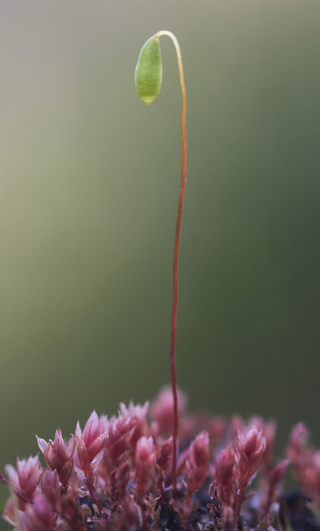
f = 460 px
Taking depth into account, what's the distance between the green spore capsule at (149, 70) and the red seta stalk at (177, 257)? Answer in inches. Answer in JSON. Answer: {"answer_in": 0.3}
Tell me how far into the scene the red seta stalk sits, measured from the camera. Answer in inches. Answer in JSON. Answer: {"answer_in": 0.8}
How far does the green spore capsule lie from the point of view of this shot? Answer in inches. Answer in JSON. Answer: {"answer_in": 0.8}
Find the depth of the point at (145, 73). Answer in inches. Answer in JSON. Answer: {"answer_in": 0.8}
i need the depth for the point at (110, 437)
Answer in inches. Answer in JSON. Answer: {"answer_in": 0.8}
